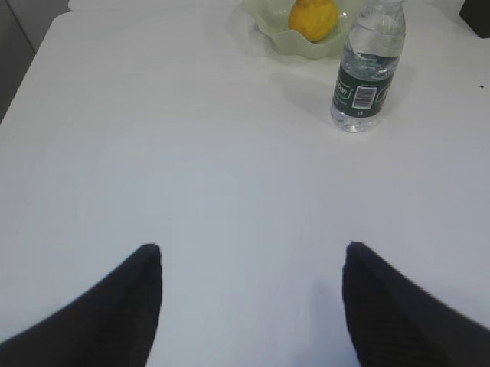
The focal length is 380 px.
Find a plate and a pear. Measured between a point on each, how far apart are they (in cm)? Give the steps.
Plate: at (307, 41), depth ≈ 51.4 cm
Pear: at (313, 17), depth ≈ 53.5 cm
Offset in the image plane ≈ 4.3 cm
Depth offset = 53.5 - 51.4 = 2.1 cm
Total distance = √(offset in the image plane² + depth offset²) = √(4.3² + 2.1²) = 4.8 cm
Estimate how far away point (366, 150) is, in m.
0.44
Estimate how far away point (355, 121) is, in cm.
43.9
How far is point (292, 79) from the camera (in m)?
0.52
